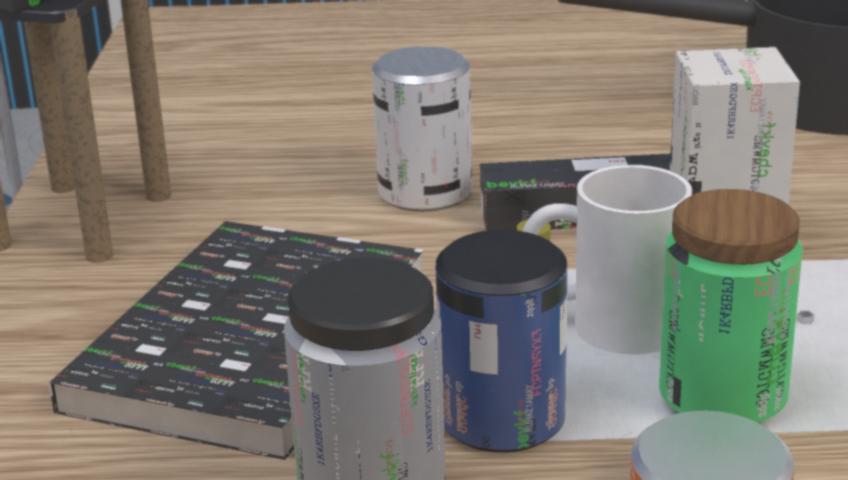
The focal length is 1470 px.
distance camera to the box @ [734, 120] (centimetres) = 99
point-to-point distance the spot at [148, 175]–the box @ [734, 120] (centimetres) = 45
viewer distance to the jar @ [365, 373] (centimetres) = 72
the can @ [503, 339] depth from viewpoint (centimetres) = 80
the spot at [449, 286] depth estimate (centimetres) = 81
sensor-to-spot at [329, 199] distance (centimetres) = 115
